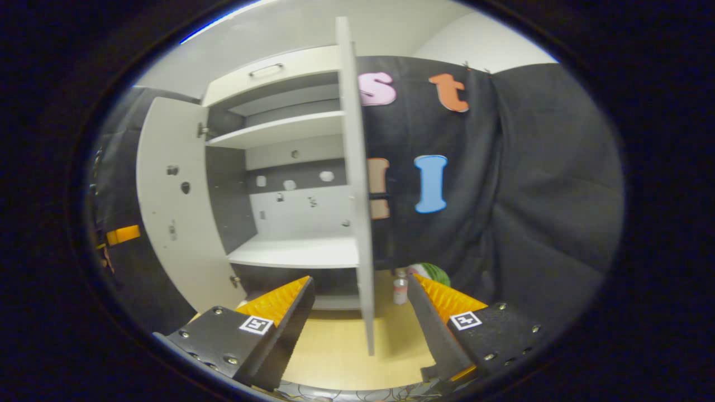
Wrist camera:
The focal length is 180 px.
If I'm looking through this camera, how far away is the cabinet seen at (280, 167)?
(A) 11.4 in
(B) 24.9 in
(B)
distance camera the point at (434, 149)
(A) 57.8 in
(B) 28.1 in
(B)
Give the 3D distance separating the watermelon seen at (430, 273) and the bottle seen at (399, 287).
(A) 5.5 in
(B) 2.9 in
(A)
